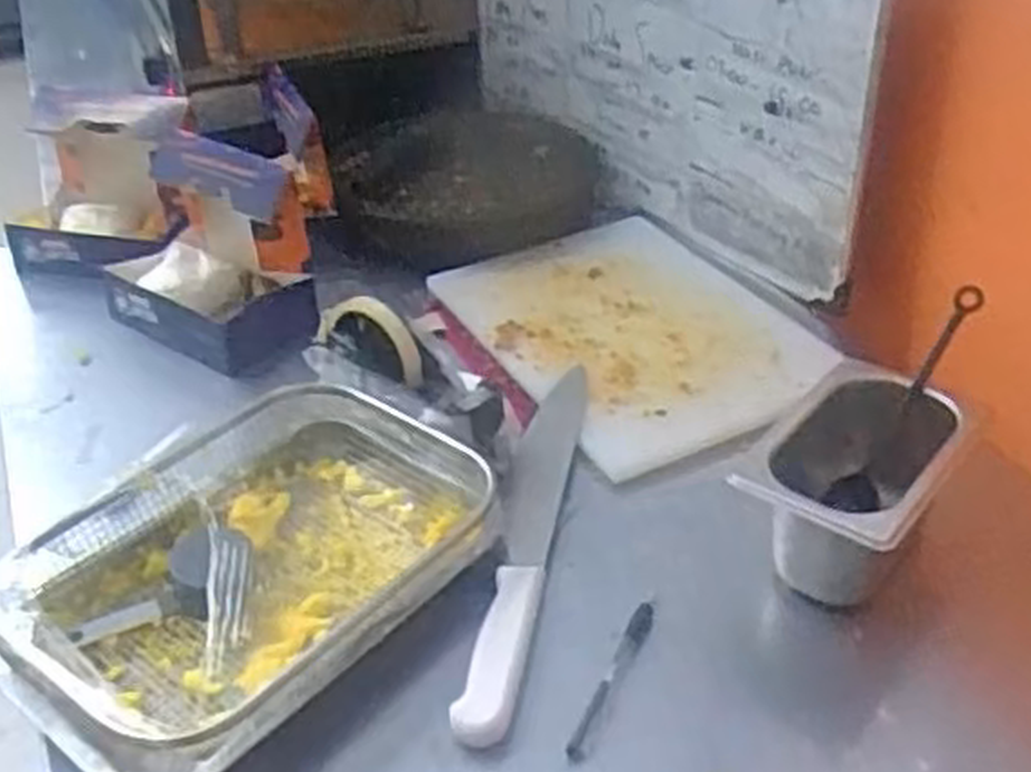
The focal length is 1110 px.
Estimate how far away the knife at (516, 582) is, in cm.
78.9
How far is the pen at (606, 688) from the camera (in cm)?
68.4
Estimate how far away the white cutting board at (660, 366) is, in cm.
100.1
